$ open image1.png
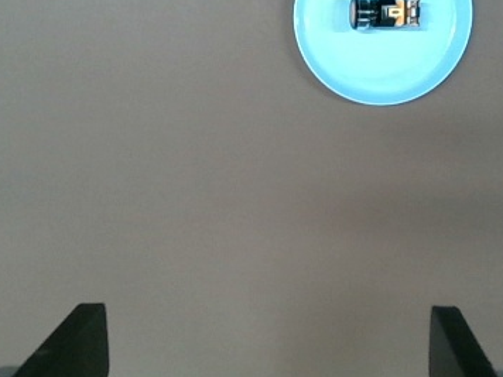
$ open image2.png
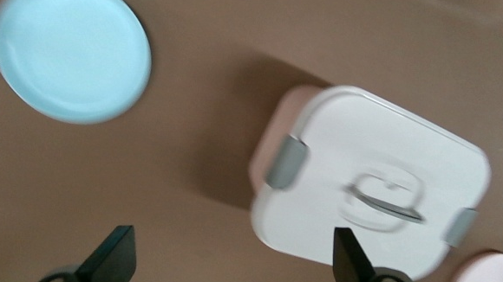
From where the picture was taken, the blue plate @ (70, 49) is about 446 millimetres away.
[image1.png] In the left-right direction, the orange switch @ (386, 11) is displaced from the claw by 93 millimetres right.
